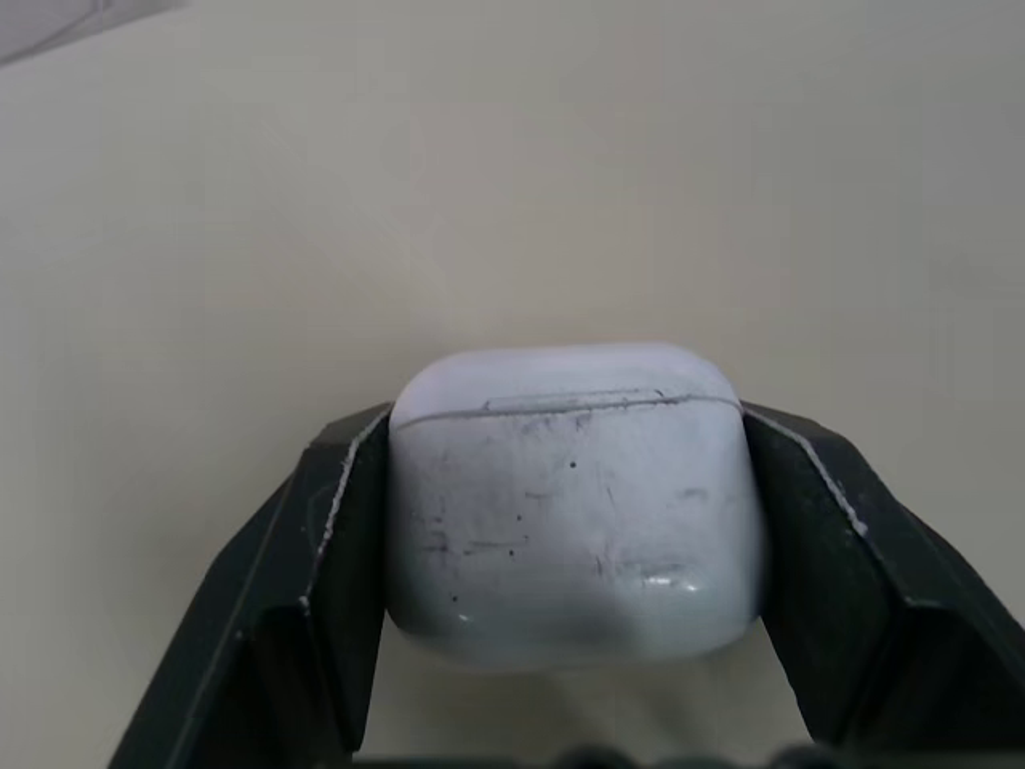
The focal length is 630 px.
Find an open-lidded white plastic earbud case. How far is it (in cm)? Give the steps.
Location: (574, 513)
Edges: (390, 515), (758, 498)
Span in pixels = √((758 − 390)² + (515 − 498)²) = 368 px
Real span ≈ 4.6 cm
Distance = focal length × real span ÷ span in pixels = 630 × 4.6 ÷ 368 = 7.9 cm
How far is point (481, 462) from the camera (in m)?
0.08
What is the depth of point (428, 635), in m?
0.07
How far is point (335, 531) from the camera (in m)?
0.06
